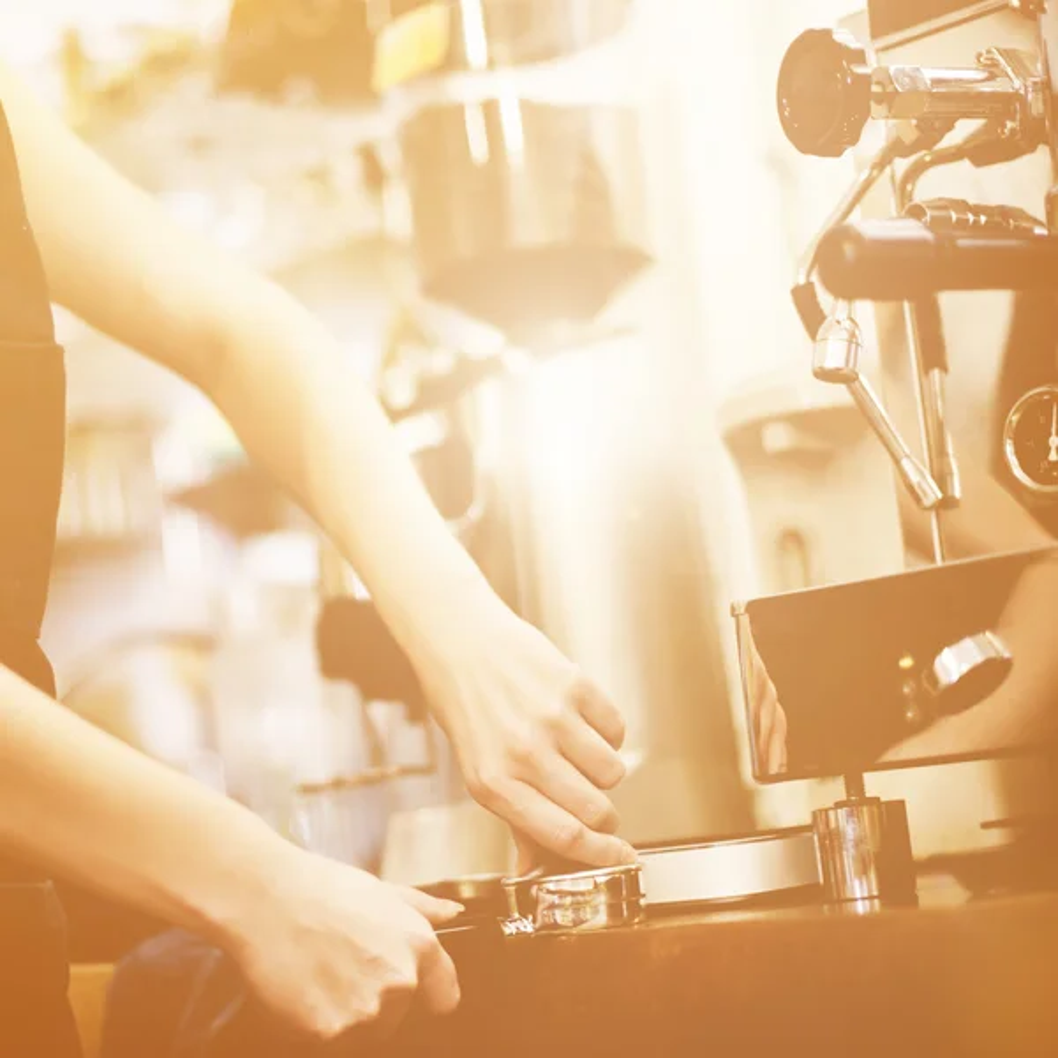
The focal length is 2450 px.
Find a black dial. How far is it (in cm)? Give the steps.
Pixel: (824, 92)
Edge pixels: (822, 156), (827, 30)
Apparent size = sqrt((827 - 822)**2 + (156 - 30)**2) = 126 px
True size ~ 6.0 cm
Distance = focal length * true size / apparent size = 2450 * 6.0 / 126 = 116.7 cm
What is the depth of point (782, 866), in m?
1.227
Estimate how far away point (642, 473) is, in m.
1.432
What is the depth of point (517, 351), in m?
1.456
